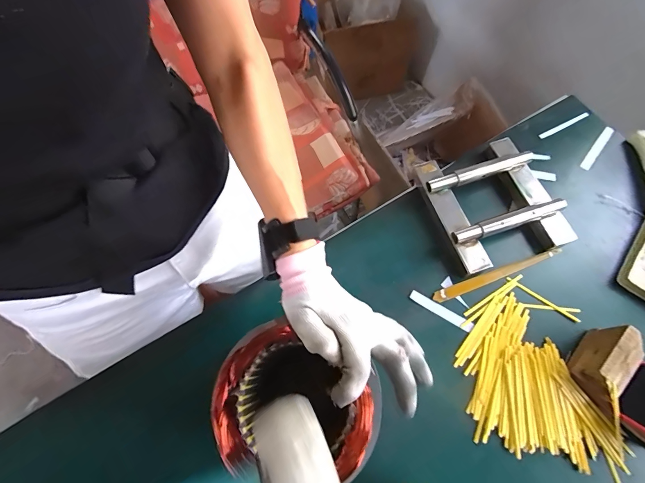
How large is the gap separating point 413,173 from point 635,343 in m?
0.899

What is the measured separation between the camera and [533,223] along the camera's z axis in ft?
1.625

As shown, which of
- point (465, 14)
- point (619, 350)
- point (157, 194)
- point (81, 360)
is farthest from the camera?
point (465, 14)

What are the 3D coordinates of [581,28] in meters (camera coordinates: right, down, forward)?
(0.902, -0.741, 1.120)

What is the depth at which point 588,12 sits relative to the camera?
3.523 feet

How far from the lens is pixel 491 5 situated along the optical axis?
1.176m

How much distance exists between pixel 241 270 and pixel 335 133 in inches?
18.92

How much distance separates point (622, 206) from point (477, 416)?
420mm

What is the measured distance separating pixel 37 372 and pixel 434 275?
4.454 ft

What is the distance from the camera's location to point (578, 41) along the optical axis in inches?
46.03

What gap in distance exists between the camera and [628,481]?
390 mm

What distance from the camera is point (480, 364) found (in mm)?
442

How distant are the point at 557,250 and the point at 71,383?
144.5cm

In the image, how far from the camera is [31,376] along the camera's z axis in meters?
1.091

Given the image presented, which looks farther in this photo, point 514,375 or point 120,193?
point 514,375

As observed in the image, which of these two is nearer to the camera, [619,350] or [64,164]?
[64,164]

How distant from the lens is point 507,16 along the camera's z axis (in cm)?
113.8

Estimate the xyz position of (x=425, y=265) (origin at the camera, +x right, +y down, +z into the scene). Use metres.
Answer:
(0.157, 0.037, 0.492)

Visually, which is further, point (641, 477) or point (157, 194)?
point (641, 477)

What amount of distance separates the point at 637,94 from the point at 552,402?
4.020ft

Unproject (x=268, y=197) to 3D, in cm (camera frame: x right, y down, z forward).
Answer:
(-5.4, -4.4, 32.0)

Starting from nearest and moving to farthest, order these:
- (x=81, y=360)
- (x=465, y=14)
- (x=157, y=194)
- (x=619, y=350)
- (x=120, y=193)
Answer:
(x=120, y=193) → (x=157, y=194) → (x=619, y=350) → (x=81, y=360) → (x=465, y=14)

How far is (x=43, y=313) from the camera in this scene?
1.152 ft
